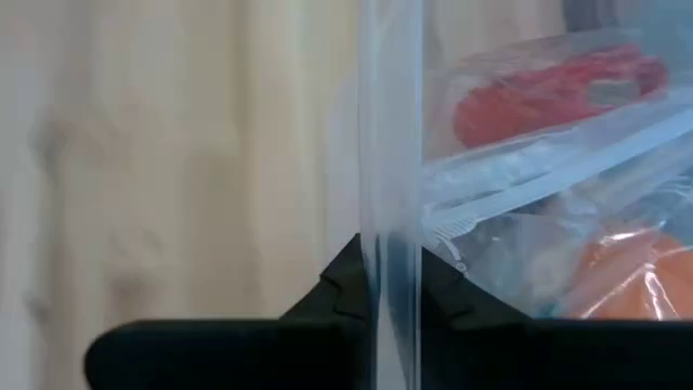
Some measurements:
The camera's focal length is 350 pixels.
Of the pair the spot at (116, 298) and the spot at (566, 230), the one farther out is the spot at (566, 230).
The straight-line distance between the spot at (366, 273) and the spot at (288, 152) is 19.3cm.
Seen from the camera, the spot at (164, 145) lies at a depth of 24.3cm.
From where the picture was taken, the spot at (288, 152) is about 26.0cm away.
